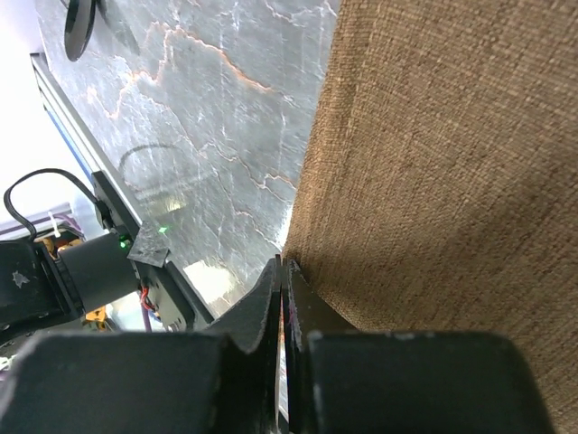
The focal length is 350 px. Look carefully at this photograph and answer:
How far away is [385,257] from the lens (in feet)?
0.36

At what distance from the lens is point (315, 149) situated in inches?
4.53

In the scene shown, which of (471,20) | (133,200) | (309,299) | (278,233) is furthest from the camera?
(133,200)

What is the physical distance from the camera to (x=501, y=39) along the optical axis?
0.230 ft

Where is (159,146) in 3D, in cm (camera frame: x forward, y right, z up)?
(22.9, -8.3, 4.6)

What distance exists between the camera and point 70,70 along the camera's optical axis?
0.33 meters

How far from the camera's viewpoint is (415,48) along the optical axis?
0.08 meters

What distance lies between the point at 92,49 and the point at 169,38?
132 mm

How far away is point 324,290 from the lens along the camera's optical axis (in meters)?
0.14

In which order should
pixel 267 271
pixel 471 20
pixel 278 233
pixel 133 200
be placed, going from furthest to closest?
pixel 133 200, pixel 278 233, pixel 267 271, pixel 471 20

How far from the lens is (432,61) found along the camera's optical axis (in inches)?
3.19

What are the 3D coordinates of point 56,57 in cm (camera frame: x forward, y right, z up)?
(35.5, -23.5, 16.3)

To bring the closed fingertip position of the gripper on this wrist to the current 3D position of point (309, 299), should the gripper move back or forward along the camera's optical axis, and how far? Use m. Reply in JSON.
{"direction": "back", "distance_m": 0.049}

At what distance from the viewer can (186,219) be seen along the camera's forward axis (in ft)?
0.78

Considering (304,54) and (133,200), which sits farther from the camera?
(133,200)

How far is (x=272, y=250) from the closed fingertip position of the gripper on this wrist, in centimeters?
2.0

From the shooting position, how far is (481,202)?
8.4 centimetres

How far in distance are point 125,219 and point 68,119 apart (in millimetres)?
175

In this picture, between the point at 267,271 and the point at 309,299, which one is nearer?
the point at 309,299

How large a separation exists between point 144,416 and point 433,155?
0.08 m

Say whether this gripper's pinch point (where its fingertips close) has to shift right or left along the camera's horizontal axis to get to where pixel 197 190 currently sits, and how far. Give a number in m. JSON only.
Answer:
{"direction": "left", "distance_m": 0.051}

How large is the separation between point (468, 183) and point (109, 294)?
31.9 cm

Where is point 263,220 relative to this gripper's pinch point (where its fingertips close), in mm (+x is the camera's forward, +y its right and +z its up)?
(15, -9, 20)

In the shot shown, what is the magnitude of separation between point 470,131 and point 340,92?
3.7 cm

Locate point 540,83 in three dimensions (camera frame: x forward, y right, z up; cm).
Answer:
(6.8, 4.9, 2.6)

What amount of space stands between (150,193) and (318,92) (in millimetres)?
202
